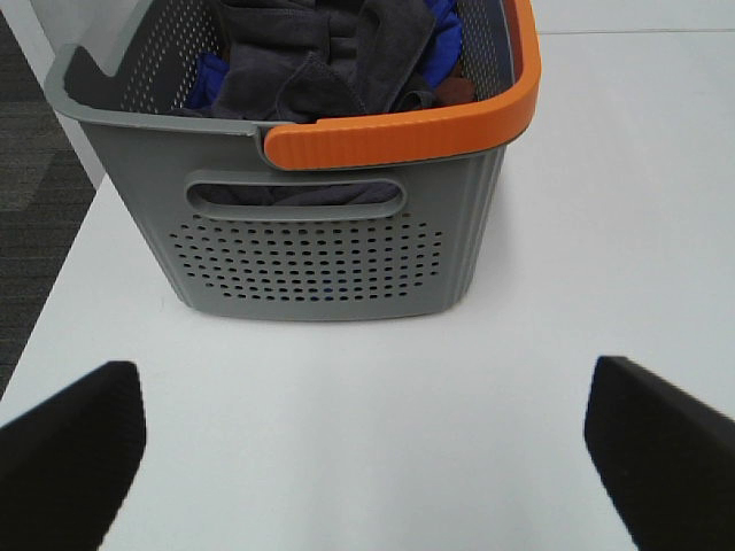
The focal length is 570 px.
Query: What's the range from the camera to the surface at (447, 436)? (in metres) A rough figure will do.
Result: 0.36
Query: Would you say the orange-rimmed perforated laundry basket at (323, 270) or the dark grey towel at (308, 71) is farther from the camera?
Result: dark grey towel
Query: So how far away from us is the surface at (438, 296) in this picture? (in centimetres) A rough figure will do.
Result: 40
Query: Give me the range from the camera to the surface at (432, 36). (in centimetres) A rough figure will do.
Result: 52
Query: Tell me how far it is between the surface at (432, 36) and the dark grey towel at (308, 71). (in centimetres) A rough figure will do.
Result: 15
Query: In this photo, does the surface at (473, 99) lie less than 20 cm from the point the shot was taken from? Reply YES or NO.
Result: NO
